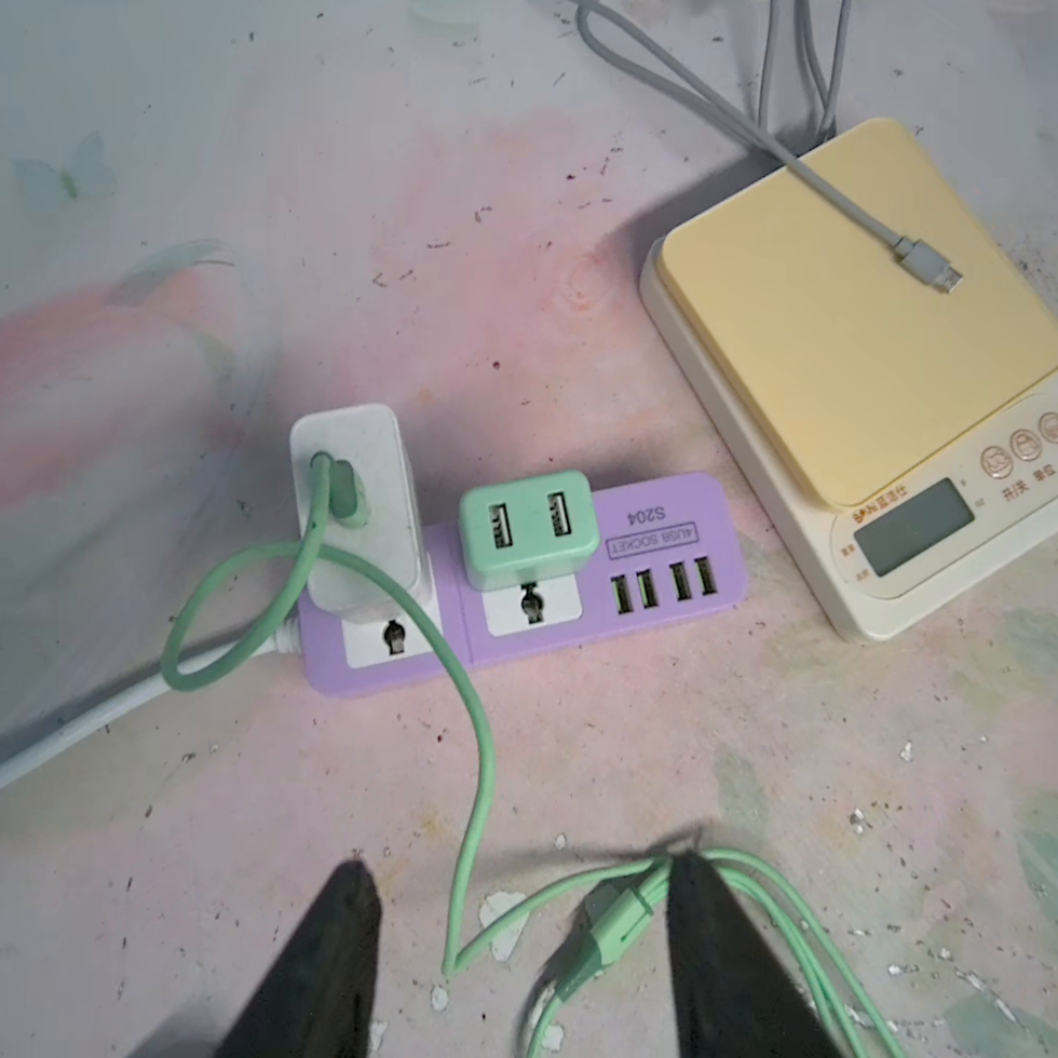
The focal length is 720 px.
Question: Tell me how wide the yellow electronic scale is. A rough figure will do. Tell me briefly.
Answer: The yellow electronic scale has a width of 0.13 m.

